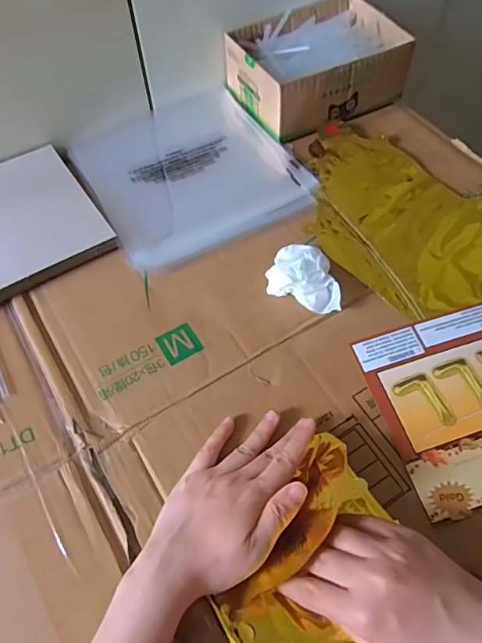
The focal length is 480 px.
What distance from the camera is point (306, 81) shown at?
53.0cm

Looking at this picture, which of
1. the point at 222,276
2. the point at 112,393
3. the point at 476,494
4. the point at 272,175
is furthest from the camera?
the point at 272,175

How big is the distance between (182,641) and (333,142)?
510 mm

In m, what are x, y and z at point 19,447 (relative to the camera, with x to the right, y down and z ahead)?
(-0.179, 0.102, 0.387)

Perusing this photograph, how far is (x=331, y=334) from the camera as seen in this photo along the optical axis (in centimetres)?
43.5

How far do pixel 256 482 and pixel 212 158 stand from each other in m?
0.381

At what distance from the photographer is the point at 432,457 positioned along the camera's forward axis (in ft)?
1.218

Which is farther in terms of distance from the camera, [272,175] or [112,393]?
[272,175]

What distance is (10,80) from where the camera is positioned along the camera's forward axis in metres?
0.648

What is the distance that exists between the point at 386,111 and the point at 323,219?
0.702ft

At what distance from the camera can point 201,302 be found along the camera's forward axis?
1.501 ft

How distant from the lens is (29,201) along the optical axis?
0.516m

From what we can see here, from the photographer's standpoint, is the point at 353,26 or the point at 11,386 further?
the point at 353,26

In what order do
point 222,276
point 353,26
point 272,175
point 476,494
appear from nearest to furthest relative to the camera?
point 476,494, point 222,276, point 272,175, point 353,26

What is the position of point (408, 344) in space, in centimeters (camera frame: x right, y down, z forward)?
(14.9, 2.1, 42.2)

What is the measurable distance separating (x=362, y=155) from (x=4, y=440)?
46.0cm

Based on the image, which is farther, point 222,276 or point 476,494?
point 222,276

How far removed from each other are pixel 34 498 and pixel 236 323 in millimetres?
218

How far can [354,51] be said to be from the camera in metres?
0.571

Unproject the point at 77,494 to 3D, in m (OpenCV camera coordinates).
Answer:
(-0.125, 0.133, 0.364)

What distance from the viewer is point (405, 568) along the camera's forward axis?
0.281 meters

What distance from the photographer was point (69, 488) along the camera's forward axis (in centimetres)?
36.6

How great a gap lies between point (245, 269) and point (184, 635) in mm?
313
